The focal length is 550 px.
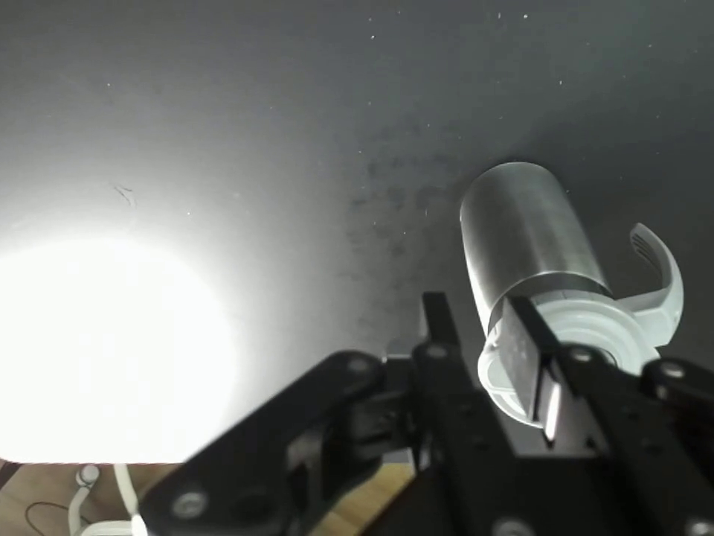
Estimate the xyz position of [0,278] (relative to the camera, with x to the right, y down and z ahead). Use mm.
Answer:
(-387, 12, 610)

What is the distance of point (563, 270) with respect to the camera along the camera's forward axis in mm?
311

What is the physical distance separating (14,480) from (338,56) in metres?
2.068

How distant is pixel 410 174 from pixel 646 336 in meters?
0.267

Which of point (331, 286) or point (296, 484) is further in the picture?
point (331, 286)

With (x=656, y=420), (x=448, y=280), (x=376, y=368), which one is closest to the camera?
(x=656, y=420)

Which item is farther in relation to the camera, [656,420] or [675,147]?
[675,147]

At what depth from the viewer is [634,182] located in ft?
1.560

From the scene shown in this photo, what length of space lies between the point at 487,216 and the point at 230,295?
29.9 cm

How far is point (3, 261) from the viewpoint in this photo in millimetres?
599

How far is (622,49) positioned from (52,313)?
0.627m

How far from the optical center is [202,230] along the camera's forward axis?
551 mm

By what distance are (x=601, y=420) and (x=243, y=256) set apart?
1.615ft

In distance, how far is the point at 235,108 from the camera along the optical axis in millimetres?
490

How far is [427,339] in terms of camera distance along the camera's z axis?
0.140 meters

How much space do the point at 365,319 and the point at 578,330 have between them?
32.1 centimetres

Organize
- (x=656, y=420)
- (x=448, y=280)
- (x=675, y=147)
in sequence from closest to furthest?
(x=656, y=420) → (x=675, y=147) → (x=448, y=280)

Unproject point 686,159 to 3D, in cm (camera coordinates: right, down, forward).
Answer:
(28.5, -9.4, 46.1)

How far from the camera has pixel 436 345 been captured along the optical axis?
0.423 ft

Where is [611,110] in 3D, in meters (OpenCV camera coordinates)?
(0.214, -0.132, 0.450)

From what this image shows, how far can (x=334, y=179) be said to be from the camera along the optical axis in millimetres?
508

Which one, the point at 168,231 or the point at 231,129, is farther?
the point at 168,231

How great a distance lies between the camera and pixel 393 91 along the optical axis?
46.6 cm
